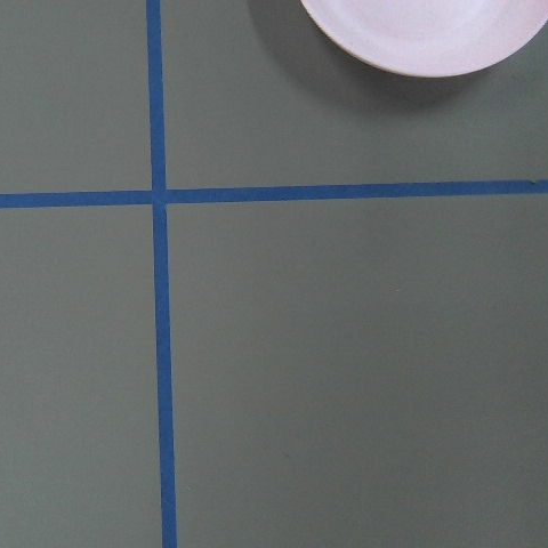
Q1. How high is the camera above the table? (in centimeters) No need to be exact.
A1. About 38cm.

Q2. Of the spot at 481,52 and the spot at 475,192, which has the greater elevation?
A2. The spot at 481,52.

